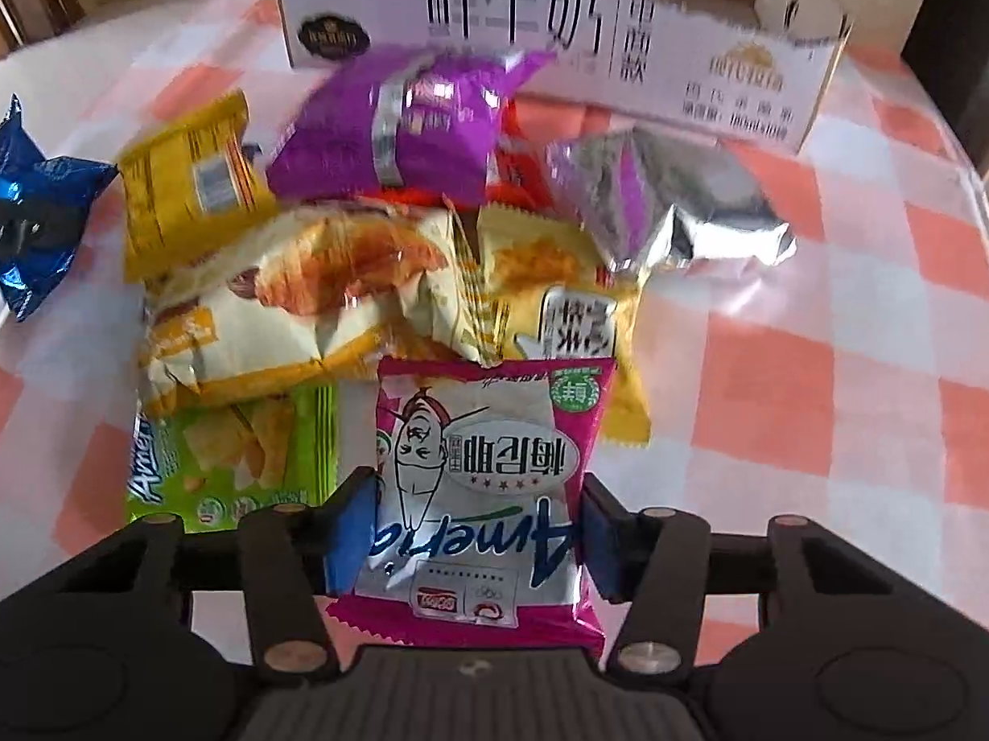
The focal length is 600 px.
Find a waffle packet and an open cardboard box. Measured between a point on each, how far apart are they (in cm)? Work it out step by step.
Waffle packet: at (562, 294), depth: about 20.3 cm
Open cardboard box: at (570, 29), depth: about 24.5 cm
Gap in the image plane: about 12.8 cm
Depth gap = 24.5 - 20.3 = 4.2 cm
Total distance = sqrt(gap in the image plane^2 + depth gap^2) = sqrt(12.8^2 + 4.2^2) = 13.5 cm
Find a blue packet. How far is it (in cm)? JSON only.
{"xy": [21, 182], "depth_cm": 18.9}
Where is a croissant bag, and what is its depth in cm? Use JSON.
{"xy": [298, 294], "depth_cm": 17.3}
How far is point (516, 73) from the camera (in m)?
0.22
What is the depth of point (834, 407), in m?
0.20
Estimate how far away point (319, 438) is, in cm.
19.6
